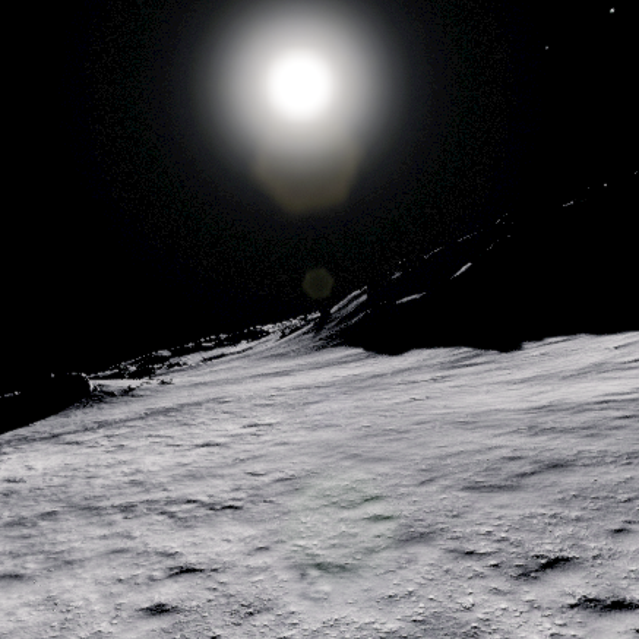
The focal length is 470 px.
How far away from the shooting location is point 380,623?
18.7 ft

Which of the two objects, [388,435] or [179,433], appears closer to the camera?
[388,435]

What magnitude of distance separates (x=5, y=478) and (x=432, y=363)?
2571 centimetres

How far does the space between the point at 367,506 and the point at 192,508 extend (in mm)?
4467

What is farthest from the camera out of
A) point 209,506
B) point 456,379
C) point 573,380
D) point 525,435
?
point 456,379

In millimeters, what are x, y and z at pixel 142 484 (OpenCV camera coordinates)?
(-5401, 5152, 14102)

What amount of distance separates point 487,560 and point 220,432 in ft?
51.8

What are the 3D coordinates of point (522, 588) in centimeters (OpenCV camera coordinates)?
(270, 362, 604)

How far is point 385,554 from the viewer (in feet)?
24.5

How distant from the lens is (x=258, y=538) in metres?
8.74

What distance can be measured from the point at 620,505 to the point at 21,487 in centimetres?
1834

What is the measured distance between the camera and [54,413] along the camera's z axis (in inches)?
1640

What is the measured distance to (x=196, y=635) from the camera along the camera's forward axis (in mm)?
5956

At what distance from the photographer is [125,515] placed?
37.5 ft

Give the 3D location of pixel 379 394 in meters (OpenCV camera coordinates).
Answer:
(3.14, 4.10, 24.34)

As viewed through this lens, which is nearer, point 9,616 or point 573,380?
point 9,616

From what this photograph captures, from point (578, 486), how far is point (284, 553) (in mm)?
5783

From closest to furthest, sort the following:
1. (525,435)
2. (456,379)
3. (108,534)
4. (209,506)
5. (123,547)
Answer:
1. (123,547)
2. (108,534)
3. (209,506)
4. (525,435)
5. (456,379)

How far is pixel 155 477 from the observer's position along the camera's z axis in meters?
14.8

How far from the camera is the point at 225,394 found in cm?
3614

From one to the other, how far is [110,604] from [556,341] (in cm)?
2936

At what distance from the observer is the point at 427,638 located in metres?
5.31

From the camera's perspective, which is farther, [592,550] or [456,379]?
[456,379]
